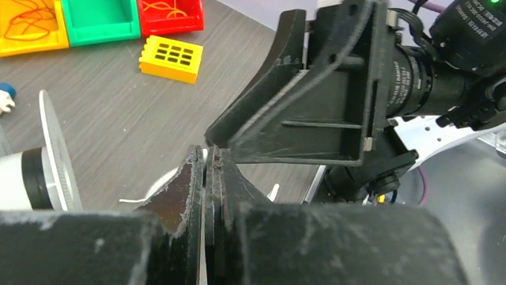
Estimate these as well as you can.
After mirroring the image left-to-right, is the orange bin at column 17, row 8 on the left or right side?
Right.

If the wrist turned the camera toward the orange bin at column 17, row 8, would it be turning right or left?
Left.

